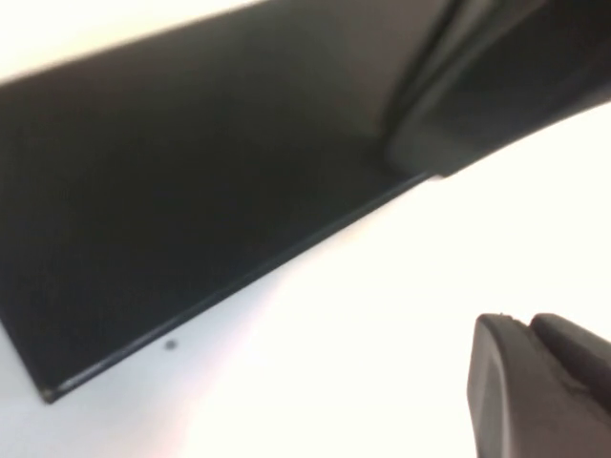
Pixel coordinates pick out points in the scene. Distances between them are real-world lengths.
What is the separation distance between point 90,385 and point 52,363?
36mm

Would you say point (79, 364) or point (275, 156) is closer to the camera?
point (79, 364)

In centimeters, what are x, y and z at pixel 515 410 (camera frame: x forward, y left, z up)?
(7.8, -2.9, -2.3)

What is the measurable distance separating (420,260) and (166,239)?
98 millimetres

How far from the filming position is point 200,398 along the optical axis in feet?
0.514

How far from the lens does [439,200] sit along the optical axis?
0.206 m

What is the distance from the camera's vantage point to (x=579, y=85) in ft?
0.371

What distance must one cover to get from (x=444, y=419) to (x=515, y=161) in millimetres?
103

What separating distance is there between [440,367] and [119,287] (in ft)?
0.369

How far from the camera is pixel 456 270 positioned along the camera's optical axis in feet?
0.663

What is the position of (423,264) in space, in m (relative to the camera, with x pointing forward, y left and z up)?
(0.197, -0.041, -0.008)

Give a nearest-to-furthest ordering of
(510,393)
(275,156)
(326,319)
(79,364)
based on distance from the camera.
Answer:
(510,393)
(79,364)
(275,156)
(326,319)

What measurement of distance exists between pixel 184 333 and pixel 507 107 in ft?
0.325

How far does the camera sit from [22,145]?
12.2 cm

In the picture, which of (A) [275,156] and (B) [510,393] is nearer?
(B) [510,393]

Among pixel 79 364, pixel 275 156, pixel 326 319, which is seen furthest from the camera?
pixel 326 319

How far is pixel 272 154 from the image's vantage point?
0.147 metres

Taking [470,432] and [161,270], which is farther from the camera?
[470,432]

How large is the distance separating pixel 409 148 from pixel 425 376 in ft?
0.278

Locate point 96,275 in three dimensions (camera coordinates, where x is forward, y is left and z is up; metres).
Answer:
(0.121, 0.043, -0.007)

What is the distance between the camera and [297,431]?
0.544ft

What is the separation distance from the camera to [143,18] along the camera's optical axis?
0.176m

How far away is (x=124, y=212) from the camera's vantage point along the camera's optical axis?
12.7 centimetres
